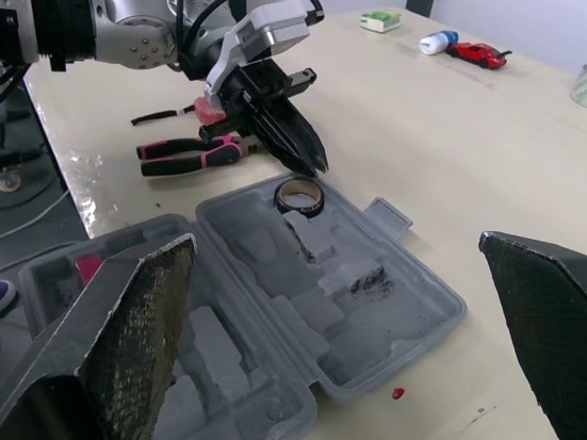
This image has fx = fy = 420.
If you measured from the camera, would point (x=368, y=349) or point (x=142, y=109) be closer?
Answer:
point (x=368, y=349)
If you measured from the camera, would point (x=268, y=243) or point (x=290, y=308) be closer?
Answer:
point (x=290, y=308)
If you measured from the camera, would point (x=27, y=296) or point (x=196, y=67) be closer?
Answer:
point (x=27, y=296)
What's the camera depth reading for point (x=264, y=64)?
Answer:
~35.1 centimeters
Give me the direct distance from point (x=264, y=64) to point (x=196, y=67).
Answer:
~6.5 centimeters
